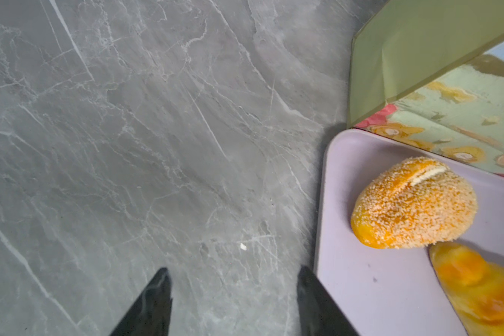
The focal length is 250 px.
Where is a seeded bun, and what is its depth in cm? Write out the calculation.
Position in the image: (415, 209)
Edges: (352, 214), (473, 190)
Size in the image = sqrt((473 - 352)**2 + (214 - 190)**2) = 123 px
Physical size ~ 9.4 cm
Distance = focal length * physical size / size in the image = 250 * 9.4 / 123 = 19.1 cm
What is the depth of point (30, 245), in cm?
16.9
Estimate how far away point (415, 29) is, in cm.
19.2
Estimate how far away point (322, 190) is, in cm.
21.5
